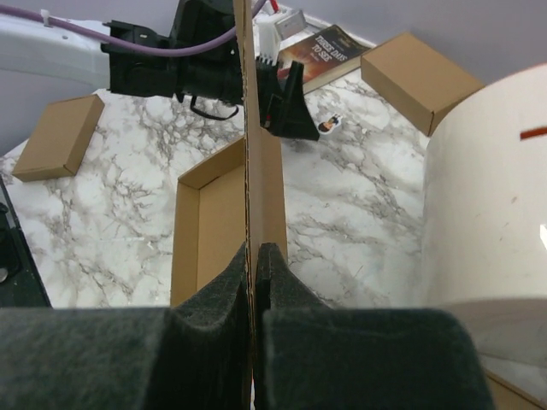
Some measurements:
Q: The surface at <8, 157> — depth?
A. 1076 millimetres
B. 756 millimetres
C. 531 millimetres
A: B.
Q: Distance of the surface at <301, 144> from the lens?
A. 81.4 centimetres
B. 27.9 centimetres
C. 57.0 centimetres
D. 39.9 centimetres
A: C.
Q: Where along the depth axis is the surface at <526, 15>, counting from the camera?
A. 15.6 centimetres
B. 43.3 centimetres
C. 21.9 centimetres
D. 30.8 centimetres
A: B.
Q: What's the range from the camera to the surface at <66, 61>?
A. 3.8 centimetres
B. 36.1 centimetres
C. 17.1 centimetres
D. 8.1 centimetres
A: B.
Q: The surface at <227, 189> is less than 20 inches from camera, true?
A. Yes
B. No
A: A.
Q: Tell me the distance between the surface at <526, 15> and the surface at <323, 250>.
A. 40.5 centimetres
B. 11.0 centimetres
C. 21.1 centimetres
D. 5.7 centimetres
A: A.
